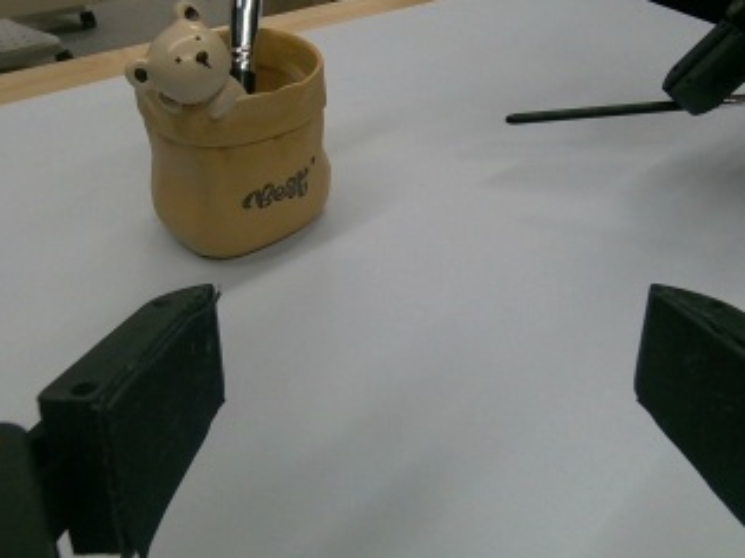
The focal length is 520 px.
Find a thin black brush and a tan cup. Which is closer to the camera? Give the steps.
Thin black brush: at (594, 112), depth ≈ 31.9 cm
Tan cup: at (235, 152), depth ≈ 20.4 cm
Depths: 20.4 < 31.9
Closer to the camera: tan cup
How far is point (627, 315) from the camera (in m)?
0.232
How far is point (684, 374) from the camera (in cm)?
8.4
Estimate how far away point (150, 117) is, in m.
0.201
